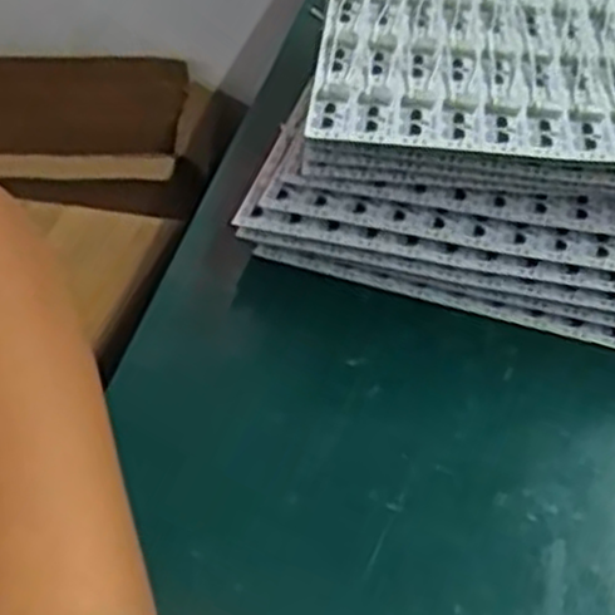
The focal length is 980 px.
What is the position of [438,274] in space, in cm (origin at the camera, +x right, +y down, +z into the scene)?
(5.9, -1.5, 43.4)

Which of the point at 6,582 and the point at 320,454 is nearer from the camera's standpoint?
the point at 6,582

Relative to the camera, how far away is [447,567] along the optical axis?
337mm

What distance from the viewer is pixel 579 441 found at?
14.96 inches

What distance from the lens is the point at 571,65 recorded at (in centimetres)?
43.9

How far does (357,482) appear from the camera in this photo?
36.5 centimetres

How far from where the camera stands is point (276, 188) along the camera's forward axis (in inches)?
17.68

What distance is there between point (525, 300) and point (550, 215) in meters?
0.04

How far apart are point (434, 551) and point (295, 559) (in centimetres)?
4.9

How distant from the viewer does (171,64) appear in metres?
1.60

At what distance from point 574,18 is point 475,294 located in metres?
0.15

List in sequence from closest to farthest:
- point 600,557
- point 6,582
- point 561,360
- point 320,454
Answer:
point 6,582 → point 600,557 → point 320,454 → point 561,360

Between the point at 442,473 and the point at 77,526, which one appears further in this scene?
the point at 442,473

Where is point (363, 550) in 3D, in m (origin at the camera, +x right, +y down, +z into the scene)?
(0.020, 0.086, 0.344)

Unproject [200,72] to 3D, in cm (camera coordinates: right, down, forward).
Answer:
(-17.1, -37.8, 158.2)

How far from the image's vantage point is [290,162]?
0.45 metres

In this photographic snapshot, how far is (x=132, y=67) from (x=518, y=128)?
1312 mm

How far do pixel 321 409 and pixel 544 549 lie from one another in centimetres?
10.6

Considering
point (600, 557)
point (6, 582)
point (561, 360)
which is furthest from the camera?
point (561, 360)

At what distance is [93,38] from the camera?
1598 mm

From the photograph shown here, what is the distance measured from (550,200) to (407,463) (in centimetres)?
14.0

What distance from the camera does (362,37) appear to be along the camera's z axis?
18.06 inches
